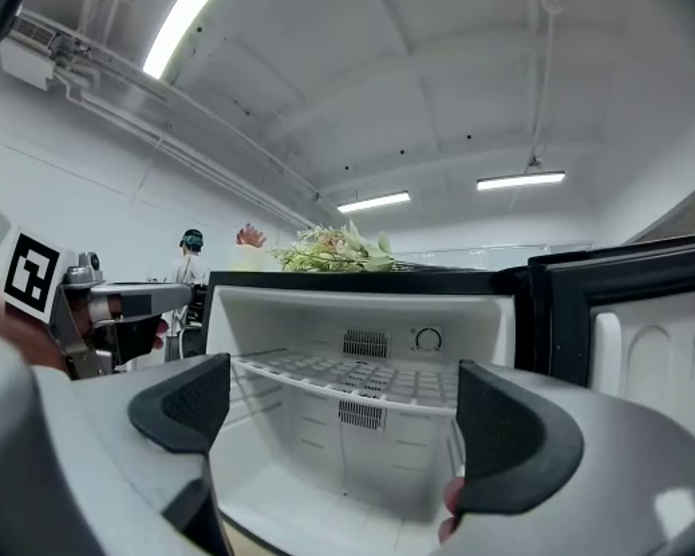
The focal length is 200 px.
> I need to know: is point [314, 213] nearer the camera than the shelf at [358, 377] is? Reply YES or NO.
NO.
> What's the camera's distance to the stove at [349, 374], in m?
The camera can't see the stove from here.
